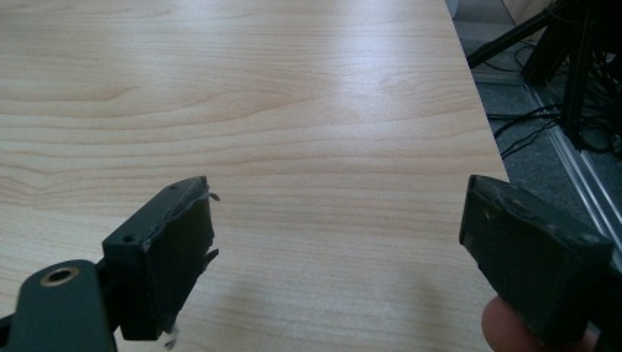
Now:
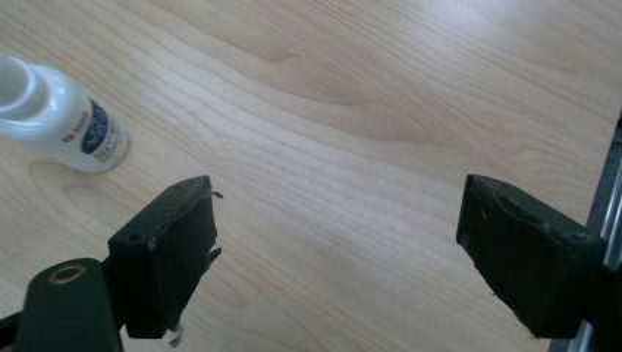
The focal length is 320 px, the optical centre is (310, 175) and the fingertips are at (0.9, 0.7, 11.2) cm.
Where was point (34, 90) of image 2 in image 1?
out of view
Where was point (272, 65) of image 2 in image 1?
[109, 101]
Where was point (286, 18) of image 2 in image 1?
[120, 67]
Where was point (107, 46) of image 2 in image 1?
out of view
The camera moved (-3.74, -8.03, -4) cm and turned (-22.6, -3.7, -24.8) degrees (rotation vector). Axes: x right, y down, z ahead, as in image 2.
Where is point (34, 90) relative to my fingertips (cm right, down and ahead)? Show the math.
Match in image 1: out of view, so can't triangulate
Depth: about 10.6 cm
Right of the camera = (x - centre x) * depth / focal length = (34 - 310) * 10.6 / 320 = -9.1 cm
Down from the camera = (y - centre y) * depth / focal length = (90 - 175) * 10.6 / 320 = -2.8 cm
Offset = (right, down, depth) - fingertips = (-9.1, -2.8, 10.6) - (0.9, 0.7, 11.2) = (-10.0, -3.5, -0.6) cm
Between the fingers? no
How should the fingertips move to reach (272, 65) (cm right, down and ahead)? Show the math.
Match in image 1: (109, 101)
Lens distortion: small
Without the rotation = (109, 101) rotated by (22.6, 3.7, 24.8) degrees = (179, -143)
Disparity in y = -143 - 65 = -208 px
Pixels from centre = -143 - 175 = -318 px
Depth = (focal length * move down - pixels from centre * move ahead) / disparity = (320 * (-8.03) - (-318) * (-4)) / (-208) = (-2569.6 - 1272) / (-208) = -3841.6 / (-208) = 18.5 cm
Right of the camera = (x - centre x) * depth / focal length = (272 - 310) * 18.5 / 320 = -2.2 cm
Down from the camera = (y - centre y) * depth / focal length = (65 - 175) * 18.5 / 320 = -6.4 cm
Offset = (right, down, depth) - fingertips = (-2.2, -6.4, 18.5) - (0.9, 0.7, 11.2) = (-3.1, -7.1, 7.3) cm
Between the fingers? no
